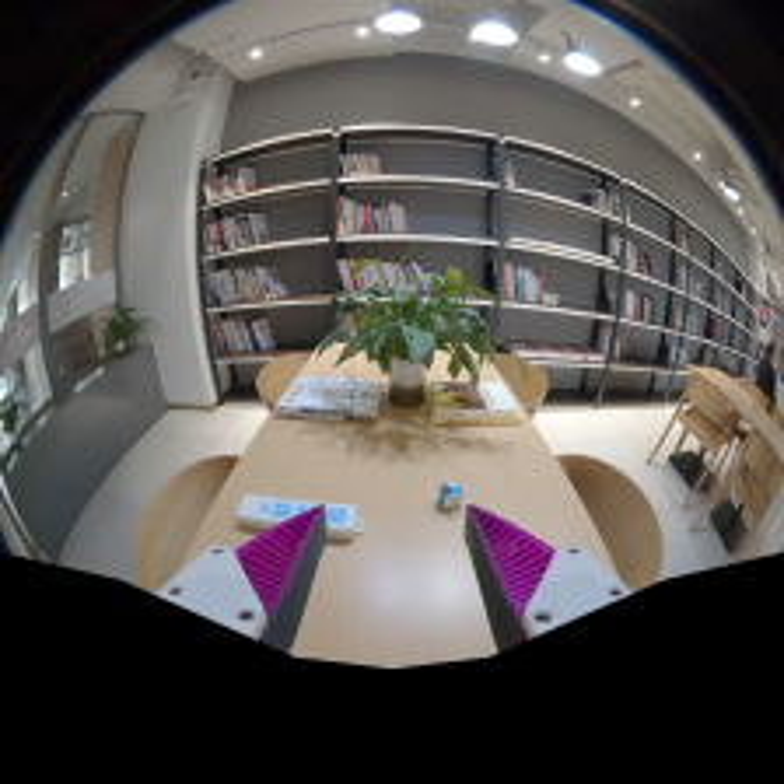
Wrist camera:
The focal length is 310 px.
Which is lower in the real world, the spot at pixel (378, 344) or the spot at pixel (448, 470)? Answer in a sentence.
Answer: It's the spot at pixel (448, 470).
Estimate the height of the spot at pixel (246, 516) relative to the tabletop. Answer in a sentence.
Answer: Its height is 3.2 centimeters.
